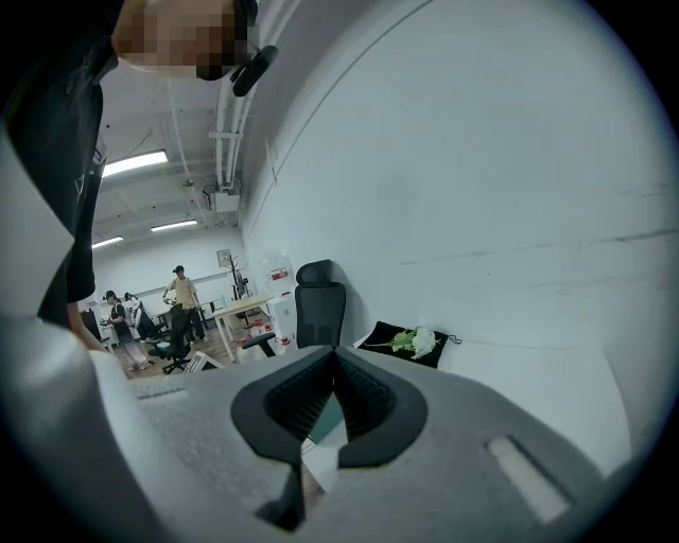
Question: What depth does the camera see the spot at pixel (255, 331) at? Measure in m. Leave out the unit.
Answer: 1.901

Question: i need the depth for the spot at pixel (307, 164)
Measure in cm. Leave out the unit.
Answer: 102.8

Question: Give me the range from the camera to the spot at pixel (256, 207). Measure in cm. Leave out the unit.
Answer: 249.5

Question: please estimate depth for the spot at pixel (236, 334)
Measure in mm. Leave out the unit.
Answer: 3134

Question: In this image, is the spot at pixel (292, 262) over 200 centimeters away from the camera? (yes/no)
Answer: no

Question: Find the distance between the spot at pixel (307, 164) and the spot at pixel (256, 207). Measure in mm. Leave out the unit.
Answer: 1896

